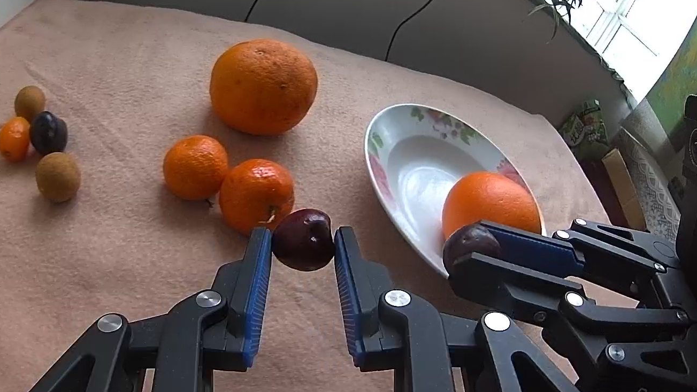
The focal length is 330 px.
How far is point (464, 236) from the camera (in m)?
0.116
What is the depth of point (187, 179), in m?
0.163
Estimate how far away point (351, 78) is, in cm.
32.6
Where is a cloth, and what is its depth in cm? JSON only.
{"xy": [126, 67], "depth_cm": 22.9}
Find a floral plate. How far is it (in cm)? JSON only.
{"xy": [420, 150], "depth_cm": 26.3}
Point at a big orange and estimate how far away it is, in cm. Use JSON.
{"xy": [262, 86], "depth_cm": 19.8}
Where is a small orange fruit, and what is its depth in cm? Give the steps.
Position in the image: (197, 161)
Edge pixels: (195, 135), (195, 200)
Size in the image = 200 - 135 = 65 px
Physical size ≈ 3.5 cm
Distance = focal length · physical size / size in the image = 330 · 3.5 / 65 = 17.8 cm
